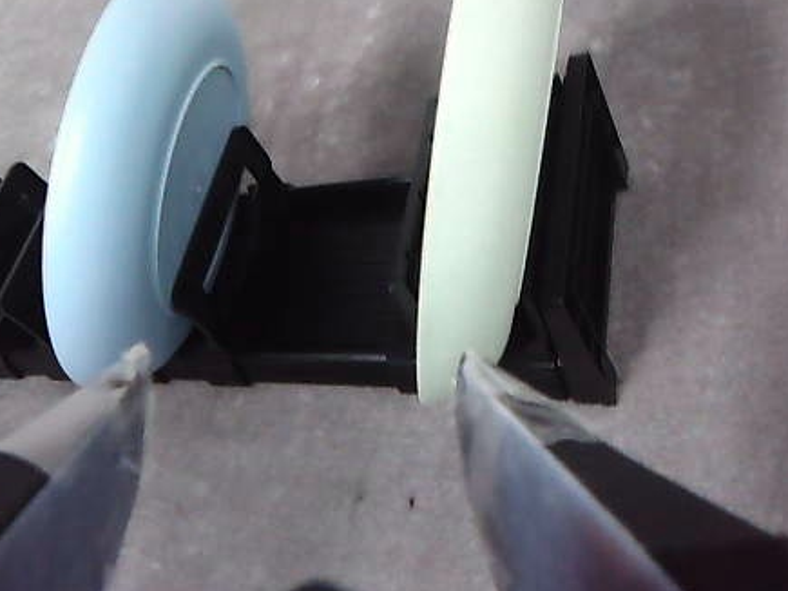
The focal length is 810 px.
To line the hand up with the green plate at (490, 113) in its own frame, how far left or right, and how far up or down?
0.049 m to the right and 0.021 m up.
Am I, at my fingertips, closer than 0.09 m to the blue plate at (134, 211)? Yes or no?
No.
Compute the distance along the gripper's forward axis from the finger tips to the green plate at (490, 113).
About 0.095 m.
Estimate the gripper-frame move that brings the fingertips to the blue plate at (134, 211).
0.063 m to the left, 0.035 m down and 0.170 m forward.
